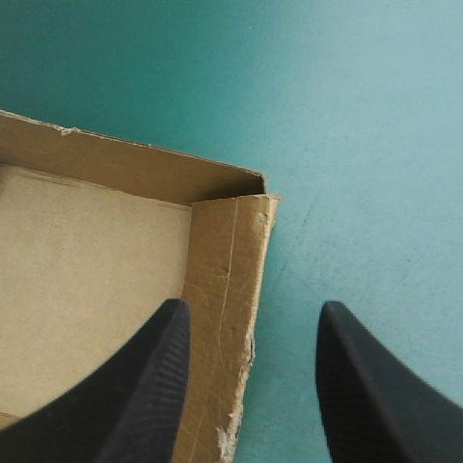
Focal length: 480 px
To reach the smooth teal-green cover @ (x=397, y=120) from the image centre, should the gripper move away from or towards the image's left edge?
=> Away from
To get the box @ (x=85, y=229) centred in the shot as soon as possible, should the camera turn left or right?
=> Left
One statement says the box @ (x=85, y=229) is right of the image centre; another says it is left. Which should be accepted, the first or the second?
=> The second
